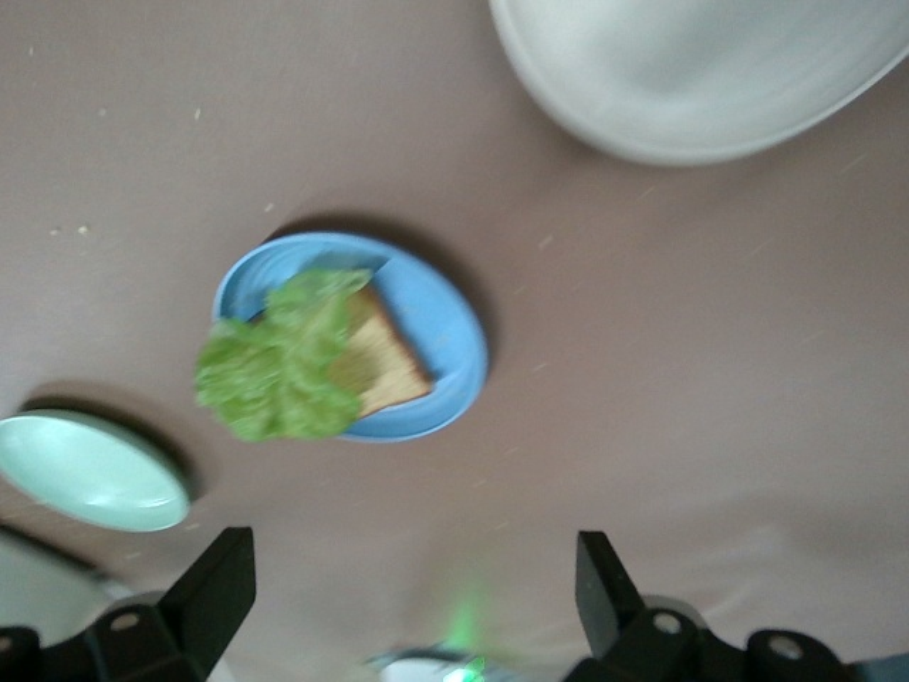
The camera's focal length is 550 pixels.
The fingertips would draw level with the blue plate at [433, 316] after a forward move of 23.4 cm.
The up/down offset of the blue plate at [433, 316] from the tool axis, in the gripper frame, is 5.2 cm up.
